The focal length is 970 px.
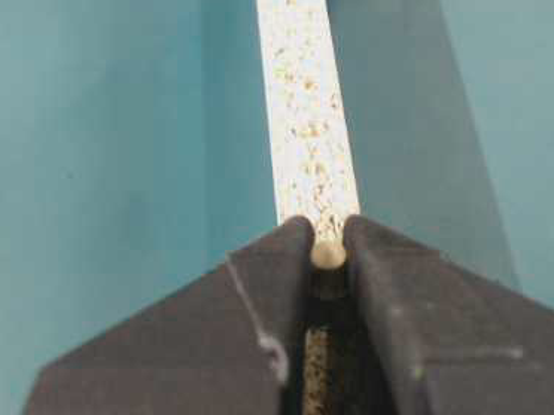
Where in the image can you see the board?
[298, 69]

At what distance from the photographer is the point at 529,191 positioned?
0.672 ft

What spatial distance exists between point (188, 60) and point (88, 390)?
16.7 cm

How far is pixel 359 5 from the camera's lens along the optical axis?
244 millimetres

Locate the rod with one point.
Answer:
(326, 252)

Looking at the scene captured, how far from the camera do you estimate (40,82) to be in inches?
9.54

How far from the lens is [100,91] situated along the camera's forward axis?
0.237m

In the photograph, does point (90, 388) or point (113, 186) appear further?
point (113, 186)

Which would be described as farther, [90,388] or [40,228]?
[40,228]

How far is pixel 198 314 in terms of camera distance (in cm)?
9.9

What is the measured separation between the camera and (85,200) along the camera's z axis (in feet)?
0.719

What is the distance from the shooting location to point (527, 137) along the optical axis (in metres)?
0.213

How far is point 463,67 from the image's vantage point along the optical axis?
0.749ft

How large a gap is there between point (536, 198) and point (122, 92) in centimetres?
10.1

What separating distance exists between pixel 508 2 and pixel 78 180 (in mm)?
113

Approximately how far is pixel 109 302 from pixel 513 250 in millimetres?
84

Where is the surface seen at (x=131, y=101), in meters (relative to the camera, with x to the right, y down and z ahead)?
(-0.035, -0.025, 0.234)

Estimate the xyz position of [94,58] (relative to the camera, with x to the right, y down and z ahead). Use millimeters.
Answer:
(-46, -37, 244)
